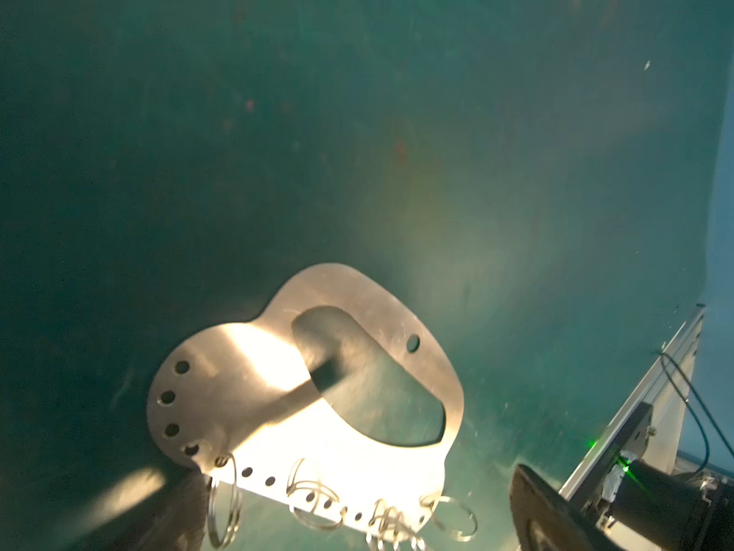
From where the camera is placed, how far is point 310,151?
0.10 meters

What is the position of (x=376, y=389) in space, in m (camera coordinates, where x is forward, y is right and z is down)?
(0.125, 0.004, 0.045)

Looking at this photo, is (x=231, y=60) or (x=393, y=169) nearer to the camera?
(x=231, y=60)

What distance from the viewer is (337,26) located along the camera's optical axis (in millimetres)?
99

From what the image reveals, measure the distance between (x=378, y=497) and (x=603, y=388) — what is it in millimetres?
257

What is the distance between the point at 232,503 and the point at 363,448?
0.05 m

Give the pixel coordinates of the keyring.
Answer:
(256, 381)

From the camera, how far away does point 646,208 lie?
0.27 metres

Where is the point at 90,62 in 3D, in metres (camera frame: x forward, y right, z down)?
(0.068, -0.059, -0.042)

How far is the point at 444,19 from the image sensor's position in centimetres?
12.3

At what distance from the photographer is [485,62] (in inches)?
5.42

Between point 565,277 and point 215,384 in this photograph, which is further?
point 565,277

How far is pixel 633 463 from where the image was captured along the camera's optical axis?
312 millimetres

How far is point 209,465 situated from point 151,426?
0.85 inches

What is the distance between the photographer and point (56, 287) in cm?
6.7

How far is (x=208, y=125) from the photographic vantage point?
0.08 metres

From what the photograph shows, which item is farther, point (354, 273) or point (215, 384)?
point (354, 273)

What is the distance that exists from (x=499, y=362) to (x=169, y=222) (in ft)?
0.56
